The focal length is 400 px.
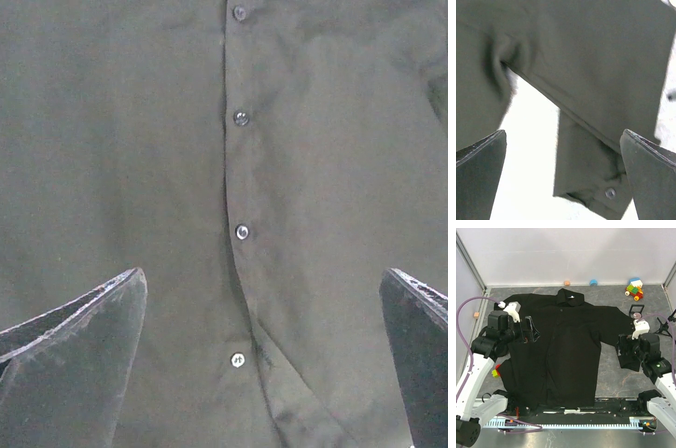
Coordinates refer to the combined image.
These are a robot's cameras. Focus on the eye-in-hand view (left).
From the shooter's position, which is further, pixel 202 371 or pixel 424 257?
pixel 424 257

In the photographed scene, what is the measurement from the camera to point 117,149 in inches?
13.20

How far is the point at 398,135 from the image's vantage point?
0.409m

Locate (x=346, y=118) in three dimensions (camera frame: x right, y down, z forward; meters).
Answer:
(0.123, -0.106, 0.392)

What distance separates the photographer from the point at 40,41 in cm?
32.2

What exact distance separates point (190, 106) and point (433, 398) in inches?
12.00

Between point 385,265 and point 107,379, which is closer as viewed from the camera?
point 107,379

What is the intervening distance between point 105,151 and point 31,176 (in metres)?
0.057

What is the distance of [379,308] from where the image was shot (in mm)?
405

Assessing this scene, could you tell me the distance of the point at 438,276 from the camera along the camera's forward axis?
42.5 cm

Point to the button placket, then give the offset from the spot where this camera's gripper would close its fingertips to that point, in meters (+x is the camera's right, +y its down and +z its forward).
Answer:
(241, 231), offset (0.002, -0.013, 0.215)

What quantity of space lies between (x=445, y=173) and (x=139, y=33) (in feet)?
1.126

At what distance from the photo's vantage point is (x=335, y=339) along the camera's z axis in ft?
1.285

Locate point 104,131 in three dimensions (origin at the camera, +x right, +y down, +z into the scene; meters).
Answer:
(-0.094, -0.074, 0.333)

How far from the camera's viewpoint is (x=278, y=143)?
0.373m

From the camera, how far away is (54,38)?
324 millimetres

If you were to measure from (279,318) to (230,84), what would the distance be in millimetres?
219

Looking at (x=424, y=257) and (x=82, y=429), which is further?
(x=424, y=257)
